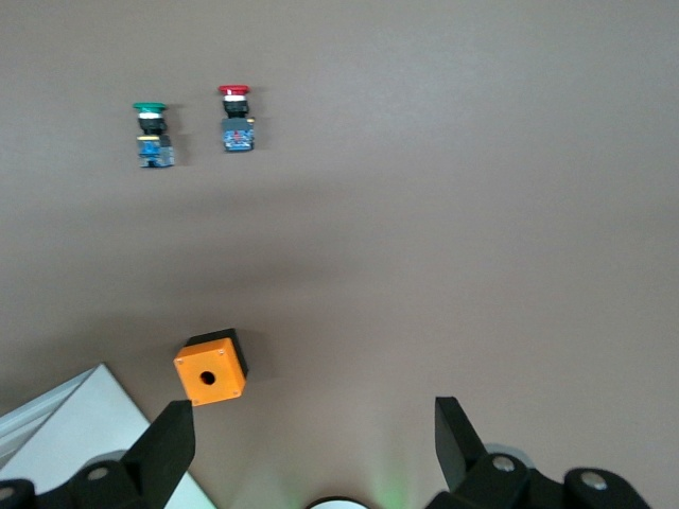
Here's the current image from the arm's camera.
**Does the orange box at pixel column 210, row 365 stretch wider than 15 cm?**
No

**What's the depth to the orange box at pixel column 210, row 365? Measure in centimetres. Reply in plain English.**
The depth is 55.7 cm.

